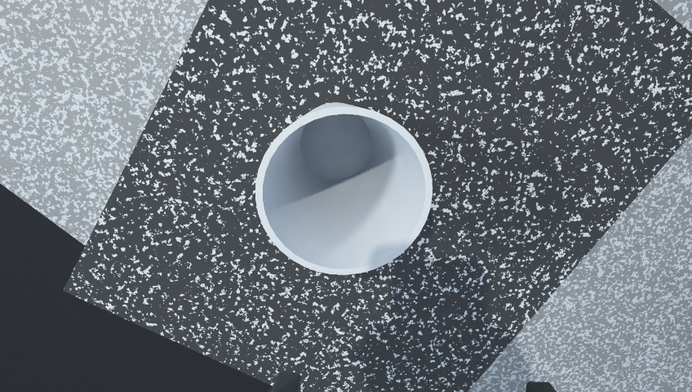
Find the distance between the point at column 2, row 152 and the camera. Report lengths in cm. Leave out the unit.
28

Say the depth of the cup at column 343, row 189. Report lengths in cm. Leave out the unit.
28

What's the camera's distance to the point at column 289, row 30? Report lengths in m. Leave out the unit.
0.27

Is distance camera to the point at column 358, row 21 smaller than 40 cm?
Yes

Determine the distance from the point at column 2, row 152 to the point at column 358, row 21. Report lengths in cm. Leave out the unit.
24

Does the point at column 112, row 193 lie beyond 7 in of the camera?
Yes

